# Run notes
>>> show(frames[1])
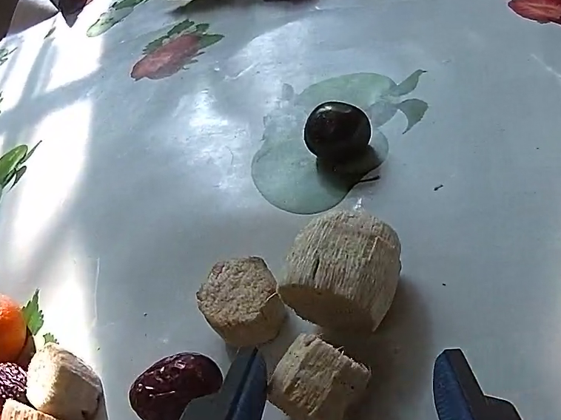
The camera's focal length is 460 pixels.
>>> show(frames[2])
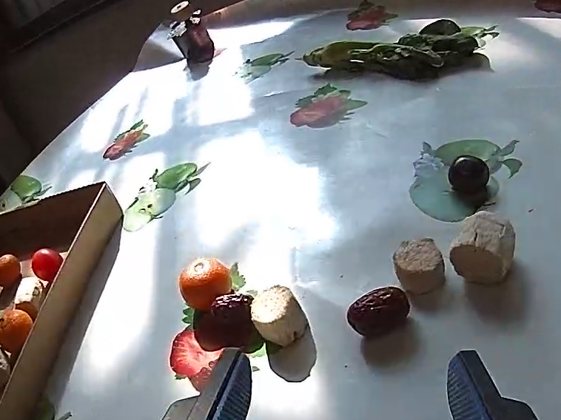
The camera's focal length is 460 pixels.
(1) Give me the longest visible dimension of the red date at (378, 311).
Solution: 3.2 centimetres.
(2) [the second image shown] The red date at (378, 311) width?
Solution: 2.3 centimetres.
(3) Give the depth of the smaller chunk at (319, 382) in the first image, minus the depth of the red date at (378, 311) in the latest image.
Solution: -10.8 centimetres.
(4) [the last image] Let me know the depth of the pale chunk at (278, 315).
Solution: 23.2 centimetres.
